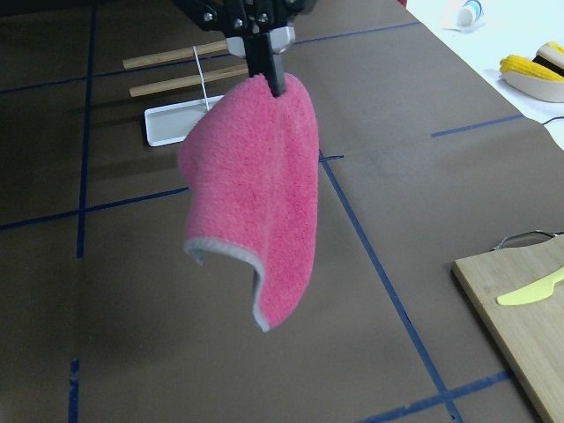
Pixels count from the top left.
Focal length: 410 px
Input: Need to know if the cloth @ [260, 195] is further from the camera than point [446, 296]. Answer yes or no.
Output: No
